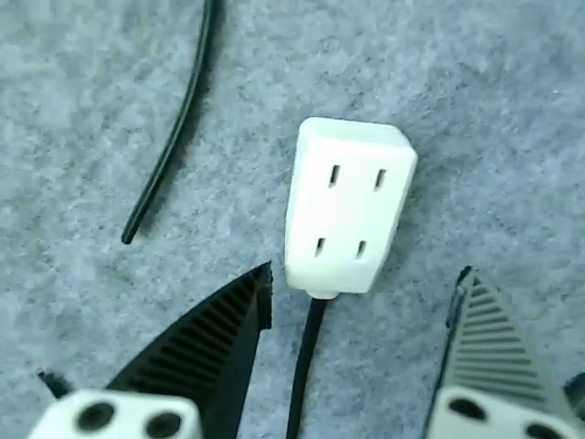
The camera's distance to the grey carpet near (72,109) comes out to 11cm.
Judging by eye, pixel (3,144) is 12cm from the camera.
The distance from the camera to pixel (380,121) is 12cm.
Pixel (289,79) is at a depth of 11cm.
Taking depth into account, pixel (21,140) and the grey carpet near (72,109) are 2cm apart.
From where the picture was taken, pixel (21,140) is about 12cm away.
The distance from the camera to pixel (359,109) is 12cm.
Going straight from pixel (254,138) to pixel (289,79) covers 2cm.
